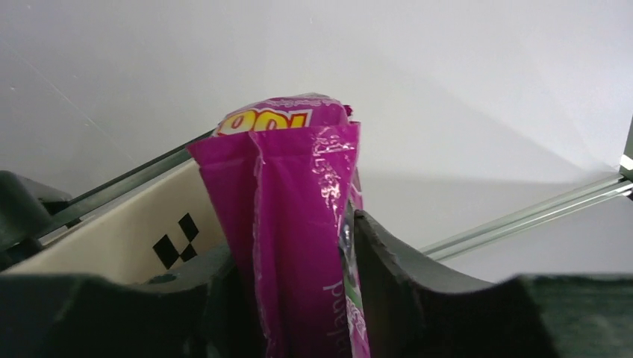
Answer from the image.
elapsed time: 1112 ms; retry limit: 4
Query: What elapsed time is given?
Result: The elapsed time given is 1112 ms.
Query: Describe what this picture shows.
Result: A dark gripper holds up a shiny magenta package with yellow lettering near its top, in front of pale surfaces, a beige panel with black squares and a metal rail.
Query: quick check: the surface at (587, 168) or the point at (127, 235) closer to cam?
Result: The point at (127, 235).
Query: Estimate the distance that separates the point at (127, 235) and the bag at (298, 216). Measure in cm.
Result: Approximately 8.1 centimetres.
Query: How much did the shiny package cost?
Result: The photo can't show what the package cost.
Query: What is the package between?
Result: The dark gripper fingers
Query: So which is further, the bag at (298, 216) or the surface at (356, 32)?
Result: The surface at (356, 32).
